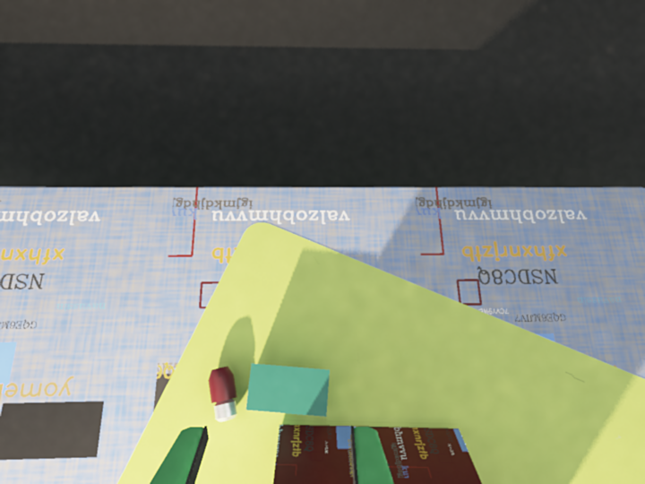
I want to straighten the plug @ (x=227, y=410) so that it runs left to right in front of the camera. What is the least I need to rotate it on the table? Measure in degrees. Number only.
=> 77
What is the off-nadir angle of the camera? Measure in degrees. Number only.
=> 17
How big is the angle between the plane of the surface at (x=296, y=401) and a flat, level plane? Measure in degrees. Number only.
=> 0
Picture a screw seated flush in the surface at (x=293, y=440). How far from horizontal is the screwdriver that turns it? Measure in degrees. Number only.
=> 37
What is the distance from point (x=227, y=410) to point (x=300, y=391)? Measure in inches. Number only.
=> 2
